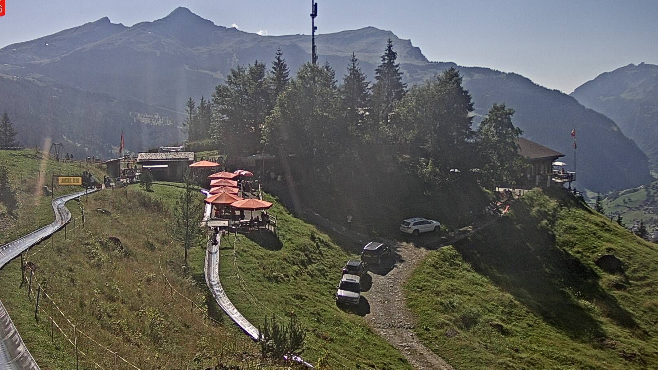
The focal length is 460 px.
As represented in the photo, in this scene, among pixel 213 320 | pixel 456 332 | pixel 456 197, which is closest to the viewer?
pixel 213 320

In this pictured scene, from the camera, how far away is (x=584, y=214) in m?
49.9

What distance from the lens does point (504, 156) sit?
54591mm

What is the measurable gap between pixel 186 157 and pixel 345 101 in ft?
75.3

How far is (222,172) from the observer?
5488cm

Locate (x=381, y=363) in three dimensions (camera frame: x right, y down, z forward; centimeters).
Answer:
(252, 859, 2211)

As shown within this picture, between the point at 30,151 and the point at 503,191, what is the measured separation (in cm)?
6213

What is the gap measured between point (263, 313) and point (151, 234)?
13120 millimetres

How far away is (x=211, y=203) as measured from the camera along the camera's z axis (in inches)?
1505

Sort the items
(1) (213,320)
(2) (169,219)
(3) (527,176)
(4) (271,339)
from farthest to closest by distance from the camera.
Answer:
(3) (527,176), (2) (169,219), (1) (213,320), (4) (271,339)

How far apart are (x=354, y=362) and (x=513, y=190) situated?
45.0m

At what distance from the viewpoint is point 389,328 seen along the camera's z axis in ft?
89.4

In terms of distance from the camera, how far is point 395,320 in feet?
92.7

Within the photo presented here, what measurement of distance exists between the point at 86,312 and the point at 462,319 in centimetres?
2171

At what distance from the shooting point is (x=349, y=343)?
77.1 ft

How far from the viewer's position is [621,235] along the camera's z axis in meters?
45.5

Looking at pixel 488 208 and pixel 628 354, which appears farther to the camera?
pixel 488 208

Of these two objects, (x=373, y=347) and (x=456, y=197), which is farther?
(x=456, y=197)

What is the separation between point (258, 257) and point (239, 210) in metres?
7.28

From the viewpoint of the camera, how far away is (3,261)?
20.8 metres

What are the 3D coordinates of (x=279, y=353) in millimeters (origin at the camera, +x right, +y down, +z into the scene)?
(-1860, 6331, 17320)

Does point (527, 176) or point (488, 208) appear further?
point (527, 176)

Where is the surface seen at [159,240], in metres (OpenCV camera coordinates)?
(-11.59, 3.77, 31.51)
